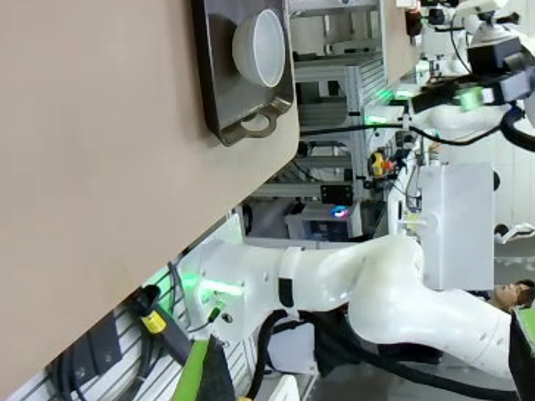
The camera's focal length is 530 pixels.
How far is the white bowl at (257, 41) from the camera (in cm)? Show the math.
True size ≈ 10.7 cm
Edge pixels: (258, 13), (258, 84)
Apparent size = 84 - 13 = 71 px
Distance = focal length * true size / apparent size = 530 * 10.7 / 71 = 79.9 cm
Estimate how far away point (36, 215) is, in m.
0.402
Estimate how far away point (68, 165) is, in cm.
44.3
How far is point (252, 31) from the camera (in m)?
0.755
